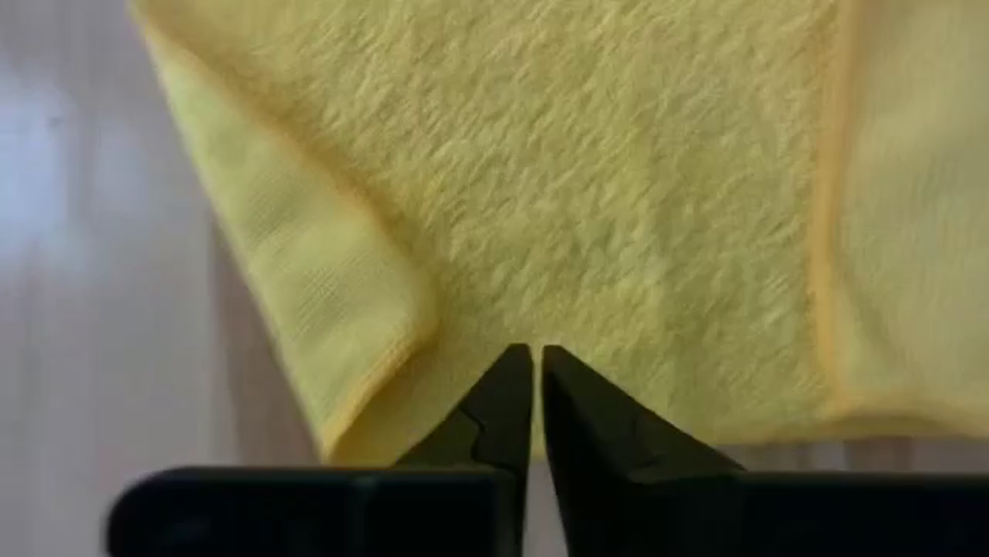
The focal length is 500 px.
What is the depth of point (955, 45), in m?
0.12
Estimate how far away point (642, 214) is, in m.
0.13
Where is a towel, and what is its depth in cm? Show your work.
Location: (506, 170)
Opposite edges: (226, 234), (897, 196)
Size in pixels = sqrt((897 - 226)^2 + (234 - 196)^2) = 672 px
True size ≈ 18.1 cm
Distance from the camera = focal length * true size / size in pixels = 500 * 18.1 / 672 = 13.5 cm
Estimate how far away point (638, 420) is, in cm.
7.0
